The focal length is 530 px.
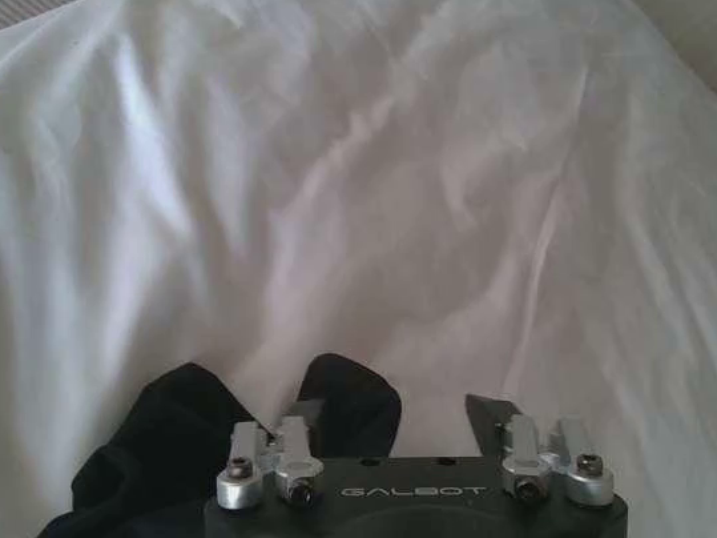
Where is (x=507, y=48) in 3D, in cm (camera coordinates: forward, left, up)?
(64.1, -18.1, 26.7)

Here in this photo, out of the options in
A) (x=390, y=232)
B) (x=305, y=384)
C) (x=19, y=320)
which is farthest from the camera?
(x=390, y=232)

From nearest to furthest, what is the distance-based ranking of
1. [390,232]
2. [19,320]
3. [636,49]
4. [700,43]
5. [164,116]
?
[19,320]
[164,116]
[390,232]
[636,49]
[700,43]

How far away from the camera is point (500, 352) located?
0.379 metres

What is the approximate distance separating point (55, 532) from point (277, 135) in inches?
10.50

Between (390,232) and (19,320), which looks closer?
(19,320)

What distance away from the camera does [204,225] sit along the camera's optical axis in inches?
12.09

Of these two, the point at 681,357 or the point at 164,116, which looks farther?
the point at 681,357

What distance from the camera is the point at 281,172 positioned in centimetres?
35.5

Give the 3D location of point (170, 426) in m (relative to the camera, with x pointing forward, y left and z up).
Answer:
(0.236, 0.085, -0.072)

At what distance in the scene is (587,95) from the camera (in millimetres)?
690

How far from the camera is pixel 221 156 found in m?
0.335

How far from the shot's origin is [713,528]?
16.61 inches

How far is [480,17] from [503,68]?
0.296ft

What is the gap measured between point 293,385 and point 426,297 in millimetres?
123

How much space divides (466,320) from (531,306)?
7.8 cm

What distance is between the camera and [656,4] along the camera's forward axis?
2605mm

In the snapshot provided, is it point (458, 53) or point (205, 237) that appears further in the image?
point (458, 53)

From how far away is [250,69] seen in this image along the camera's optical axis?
390 millimetres

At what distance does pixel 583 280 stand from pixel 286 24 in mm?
348

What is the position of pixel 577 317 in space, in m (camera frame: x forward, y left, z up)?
(0.454, -0.193, -0.043)

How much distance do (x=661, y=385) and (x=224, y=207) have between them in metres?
0.420

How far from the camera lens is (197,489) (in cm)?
22.7
